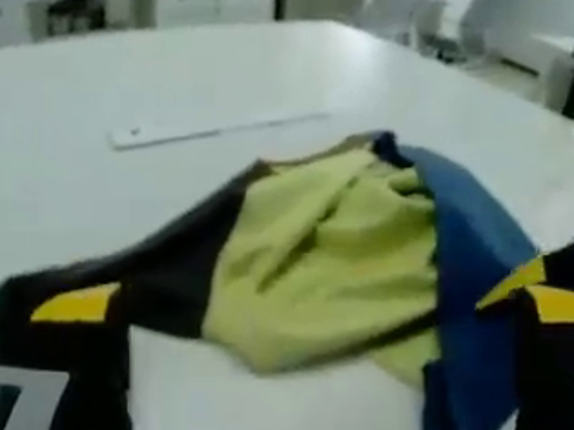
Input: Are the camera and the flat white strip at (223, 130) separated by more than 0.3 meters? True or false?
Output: True.
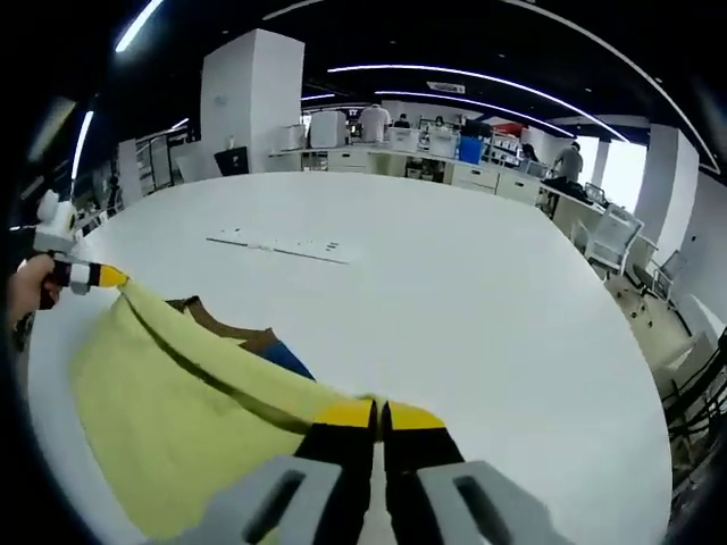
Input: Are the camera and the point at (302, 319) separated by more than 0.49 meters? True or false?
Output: False.
